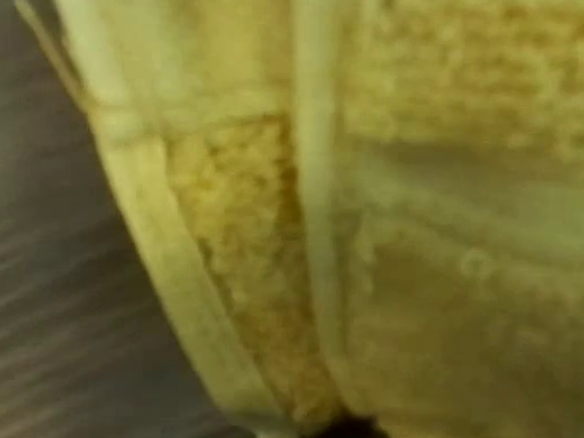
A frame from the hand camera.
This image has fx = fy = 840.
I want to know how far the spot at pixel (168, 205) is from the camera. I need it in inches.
4.9 in

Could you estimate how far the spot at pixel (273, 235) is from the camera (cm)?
12.4 cm

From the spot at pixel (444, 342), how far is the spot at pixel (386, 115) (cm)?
3.4 cm

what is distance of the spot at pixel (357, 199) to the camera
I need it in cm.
11.7 cm

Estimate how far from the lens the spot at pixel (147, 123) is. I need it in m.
0.119 m

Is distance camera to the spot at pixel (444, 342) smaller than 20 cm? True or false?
true

